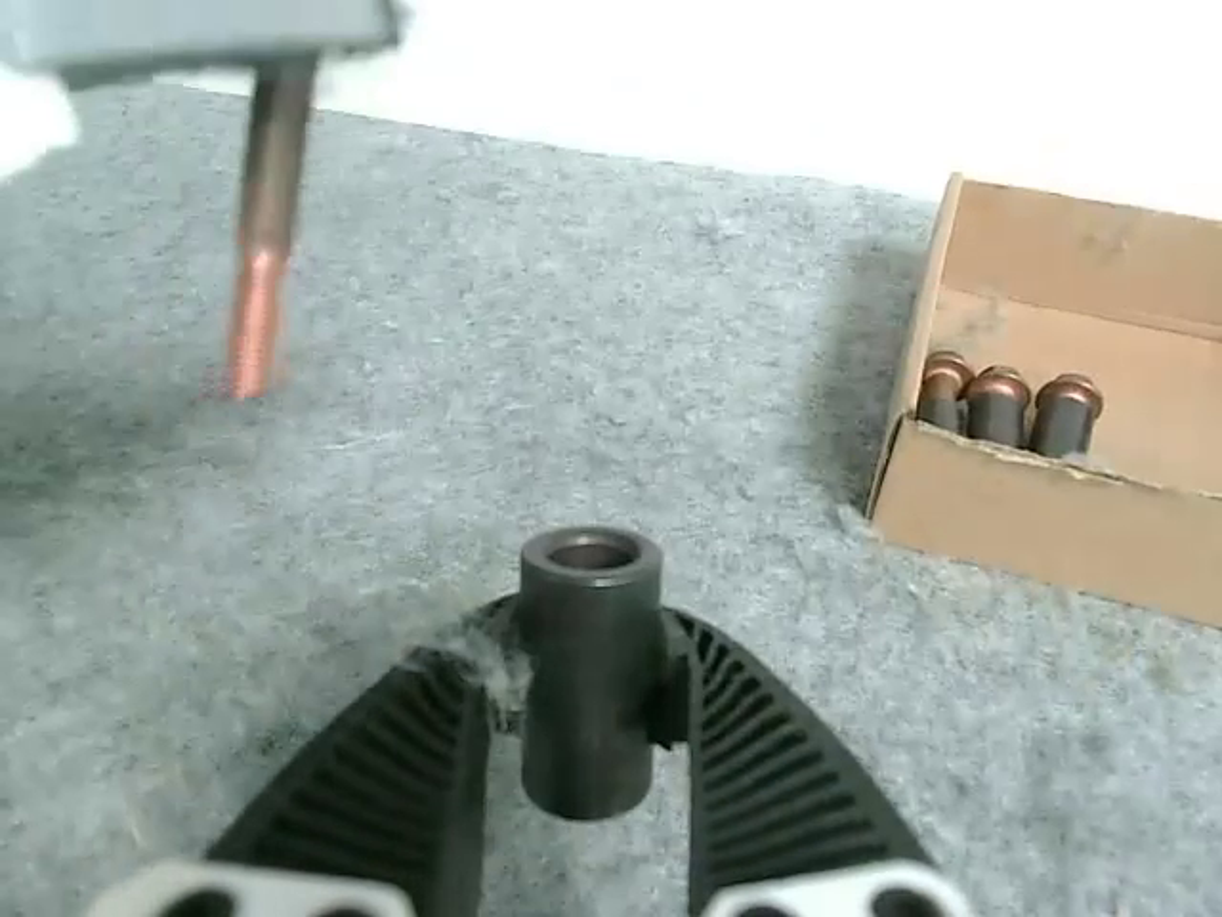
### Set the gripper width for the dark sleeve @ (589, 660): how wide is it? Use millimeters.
My estimate is 18mm.

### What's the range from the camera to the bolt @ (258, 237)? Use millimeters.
Its depth is about 157mm.

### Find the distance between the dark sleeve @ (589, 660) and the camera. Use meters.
I'd say 0.11m.

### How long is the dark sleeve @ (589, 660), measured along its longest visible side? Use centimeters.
I make the dark sleeve @ (589, 660) about 4cm.

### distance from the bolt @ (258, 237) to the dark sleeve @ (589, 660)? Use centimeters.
They're about 10cm apart.

